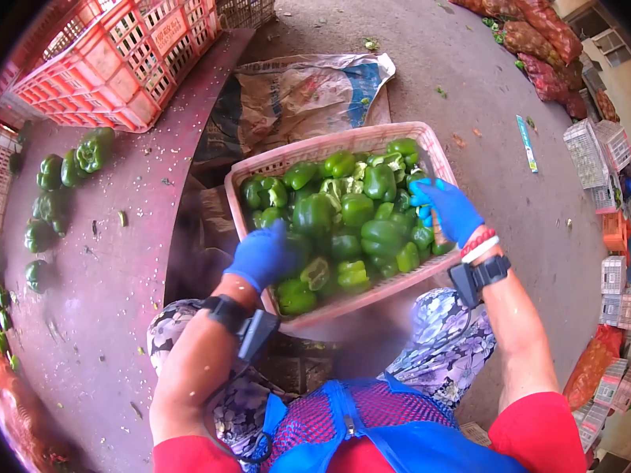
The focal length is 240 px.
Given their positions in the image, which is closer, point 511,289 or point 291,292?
point 511,289

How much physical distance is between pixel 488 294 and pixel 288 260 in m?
0.378

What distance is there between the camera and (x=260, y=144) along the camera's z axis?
73.8cm

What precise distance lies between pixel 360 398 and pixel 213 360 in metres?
0.182

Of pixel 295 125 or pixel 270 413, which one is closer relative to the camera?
pixel 270 413

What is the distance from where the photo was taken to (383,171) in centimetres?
53.1

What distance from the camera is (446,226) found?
34.1cm

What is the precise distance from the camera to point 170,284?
68.7cm

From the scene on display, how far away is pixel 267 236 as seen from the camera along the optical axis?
1.201ft

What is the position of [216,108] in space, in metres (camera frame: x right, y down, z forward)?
(-0.343, -0.444, 0.704)

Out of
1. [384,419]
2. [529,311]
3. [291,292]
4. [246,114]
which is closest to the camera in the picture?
[384,419]

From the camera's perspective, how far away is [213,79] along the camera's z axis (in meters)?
0.399

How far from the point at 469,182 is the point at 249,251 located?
3.056 feet

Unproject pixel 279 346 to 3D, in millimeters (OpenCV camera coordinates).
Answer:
(-116, 344, 702)

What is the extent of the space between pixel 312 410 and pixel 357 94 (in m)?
0.958

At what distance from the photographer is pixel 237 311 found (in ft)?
0.915

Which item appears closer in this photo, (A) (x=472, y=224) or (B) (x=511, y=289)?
(B) (x=511, y=289)

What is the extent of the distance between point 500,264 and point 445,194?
0.139m

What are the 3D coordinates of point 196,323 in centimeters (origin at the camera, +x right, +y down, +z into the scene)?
(-14.3, 10.0, 25.0)

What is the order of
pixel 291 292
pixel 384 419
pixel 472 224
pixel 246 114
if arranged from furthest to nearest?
pixel 246 114
pixel 291 292
pixel 472 224
pixel 384 419

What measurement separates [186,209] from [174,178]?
0.883 ft

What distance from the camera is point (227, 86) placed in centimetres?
70.2

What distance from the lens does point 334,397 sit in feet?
0.816
